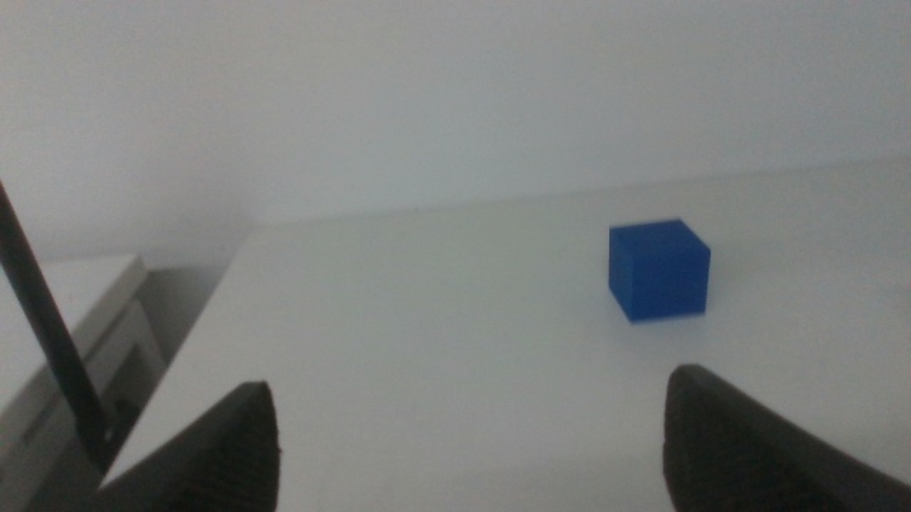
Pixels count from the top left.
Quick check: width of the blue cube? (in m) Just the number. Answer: 0.070
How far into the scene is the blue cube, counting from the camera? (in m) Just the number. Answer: 0.421
